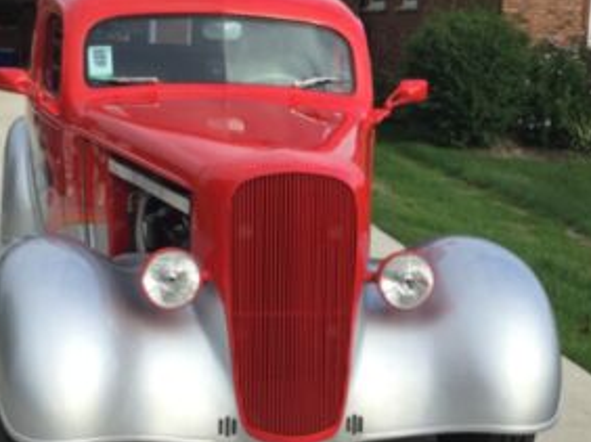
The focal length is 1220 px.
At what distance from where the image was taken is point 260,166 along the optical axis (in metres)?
3.92

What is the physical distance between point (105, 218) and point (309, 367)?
4.43ft

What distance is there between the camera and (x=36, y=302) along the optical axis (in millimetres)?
3981

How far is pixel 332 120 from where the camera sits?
5.00 m

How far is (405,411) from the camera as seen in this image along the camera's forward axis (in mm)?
4120

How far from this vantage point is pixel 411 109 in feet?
57.1

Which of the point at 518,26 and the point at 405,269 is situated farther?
the point at 518,26

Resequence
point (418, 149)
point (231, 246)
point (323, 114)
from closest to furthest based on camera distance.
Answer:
point (231, 246)
point (323, 114)
point (418, 149)

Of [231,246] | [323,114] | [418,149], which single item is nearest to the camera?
[231,246]

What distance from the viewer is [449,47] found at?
15.9m

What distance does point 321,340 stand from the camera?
3.97 metres

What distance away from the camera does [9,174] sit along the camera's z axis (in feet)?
22.0

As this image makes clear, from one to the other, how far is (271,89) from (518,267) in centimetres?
139

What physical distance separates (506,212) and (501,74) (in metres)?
4.45

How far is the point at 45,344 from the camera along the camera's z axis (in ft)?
12.7

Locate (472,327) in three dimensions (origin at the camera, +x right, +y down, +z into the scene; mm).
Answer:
(616, 372, 4227)

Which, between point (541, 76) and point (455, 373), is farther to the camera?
point (541, 76)

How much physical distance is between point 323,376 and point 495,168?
1096 cm

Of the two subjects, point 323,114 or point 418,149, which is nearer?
point 323,114

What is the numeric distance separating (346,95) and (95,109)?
3.70 feet

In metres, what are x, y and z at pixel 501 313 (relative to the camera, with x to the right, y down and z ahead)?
(0.73, 0.32, 4.27)

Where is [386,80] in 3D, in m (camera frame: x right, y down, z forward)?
(1.47, -2.27, 19.62)

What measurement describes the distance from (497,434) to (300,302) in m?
1.00
